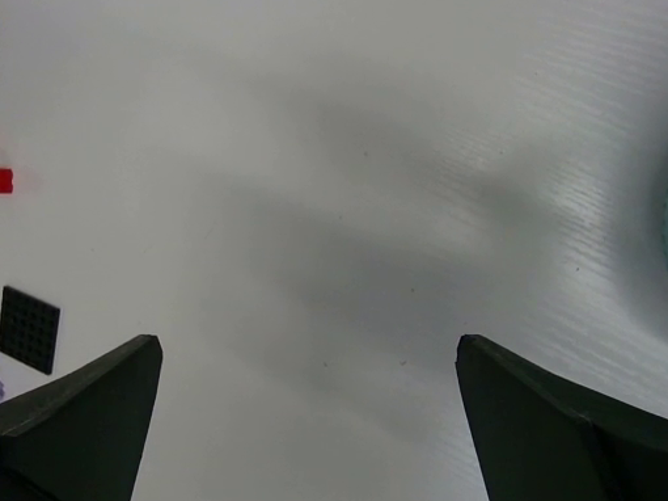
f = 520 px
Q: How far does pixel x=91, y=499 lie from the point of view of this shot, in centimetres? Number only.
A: 9.9
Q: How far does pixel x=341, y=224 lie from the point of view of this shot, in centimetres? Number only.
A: 25.6
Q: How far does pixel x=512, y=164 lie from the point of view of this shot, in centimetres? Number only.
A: 22.9
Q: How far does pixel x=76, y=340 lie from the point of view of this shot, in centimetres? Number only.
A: 31.9
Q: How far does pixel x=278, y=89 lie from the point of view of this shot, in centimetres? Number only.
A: 26.0
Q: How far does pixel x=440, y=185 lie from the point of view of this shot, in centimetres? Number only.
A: 23.9
